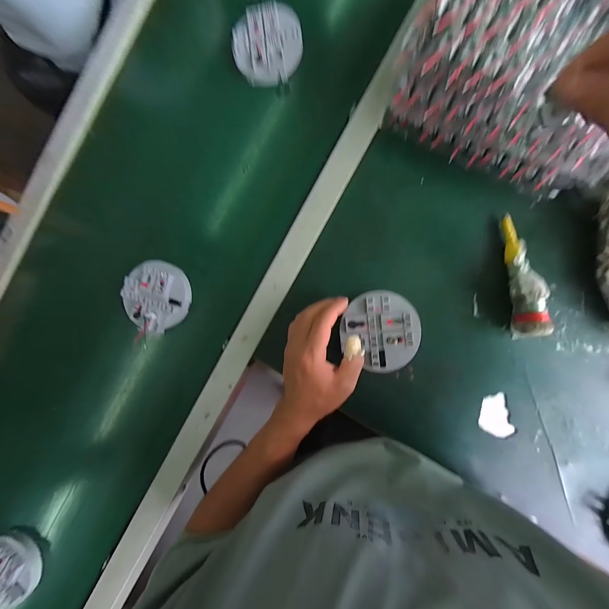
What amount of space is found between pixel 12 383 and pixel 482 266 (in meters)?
0.90

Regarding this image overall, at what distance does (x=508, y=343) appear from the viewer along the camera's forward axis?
333 millimetres

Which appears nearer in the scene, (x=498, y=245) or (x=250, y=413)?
(x=498, y=245)

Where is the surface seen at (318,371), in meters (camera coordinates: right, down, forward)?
(0.016, 0.076, 0.290)

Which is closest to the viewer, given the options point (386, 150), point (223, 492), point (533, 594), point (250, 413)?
point (533, 594)

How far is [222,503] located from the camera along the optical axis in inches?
12.19

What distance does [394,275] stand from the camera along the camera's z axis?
15.28 inches

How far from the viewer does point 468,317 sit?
34.3 cm

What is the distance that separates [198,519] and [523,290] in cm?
48.2

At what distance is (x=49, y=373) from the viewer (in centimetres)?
62.1

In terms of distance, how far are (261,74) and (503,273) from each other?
444 millimetres

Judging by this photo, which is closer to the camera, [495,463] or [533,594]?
[533,594]

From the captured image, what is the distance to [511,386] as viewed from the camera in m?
0.33

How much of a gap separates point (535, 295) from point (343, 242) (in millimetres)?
243

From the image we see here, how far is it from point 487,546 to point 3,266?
760 mm

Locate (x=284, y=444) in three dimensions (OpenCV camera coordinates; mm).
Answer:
(-24, 169, 309)

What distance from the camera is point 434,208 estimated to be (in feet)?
1.17

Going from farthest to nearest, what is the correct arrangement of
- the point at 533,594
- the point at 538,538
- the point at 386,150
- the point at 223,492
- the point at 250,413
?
1. the point at 250,413
2. the point at 386,150
3. the point at 223,492
4. the point at 538,538
5. the point at 533,594

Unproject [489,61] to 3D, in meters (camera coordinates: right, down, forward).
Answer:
(0.177, -0.232, 0.245)

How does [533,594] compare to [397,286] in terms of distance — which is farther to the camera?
[397,286]

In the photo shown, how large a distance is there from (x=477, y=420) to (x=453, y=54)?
0.41 meters

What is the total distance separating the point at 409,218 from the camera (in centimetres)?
37.1

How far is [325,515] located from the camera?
0.23 meters
